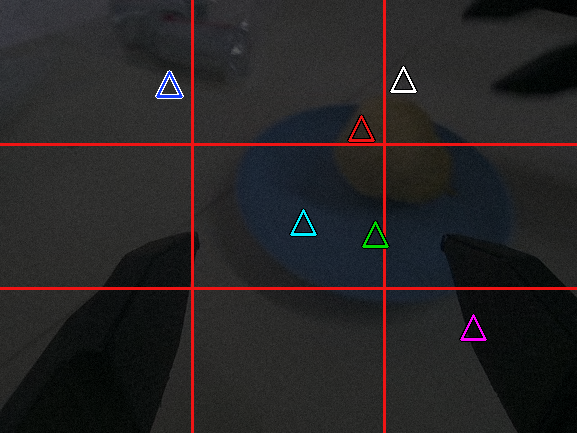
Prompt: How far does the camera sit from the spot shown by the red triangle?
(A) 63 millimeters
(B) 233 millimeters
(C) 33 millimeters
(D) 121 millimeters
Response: (B) 233 millimeters

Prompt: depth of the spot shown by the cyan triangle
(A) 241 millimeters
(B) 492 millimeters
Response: (A) 241 millimeters

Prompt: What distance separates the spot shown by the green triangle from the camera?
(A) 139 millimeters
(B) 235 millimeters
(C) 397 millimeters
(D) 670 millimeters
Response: (B) 235 millimeters

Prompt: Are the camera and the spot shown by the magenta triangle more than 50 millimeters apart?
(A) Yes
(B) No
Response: (A) Yes

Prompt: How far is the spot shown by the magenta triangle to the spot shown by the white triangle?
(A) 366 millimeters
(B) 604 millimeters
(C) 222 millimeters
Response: (A) 366 millimeters

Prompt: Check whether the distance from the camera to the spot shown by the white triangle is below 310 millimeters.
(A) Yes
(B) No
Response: (B) No

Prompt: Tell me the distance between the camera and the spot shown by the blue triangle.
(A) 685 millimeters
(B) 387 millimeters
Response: (B) 387 millimeters

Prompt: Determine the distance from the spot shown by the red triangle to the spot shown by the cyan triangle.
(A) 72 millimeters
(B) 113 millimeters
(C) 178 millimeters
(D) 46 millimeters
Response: (A) 72 millimeters

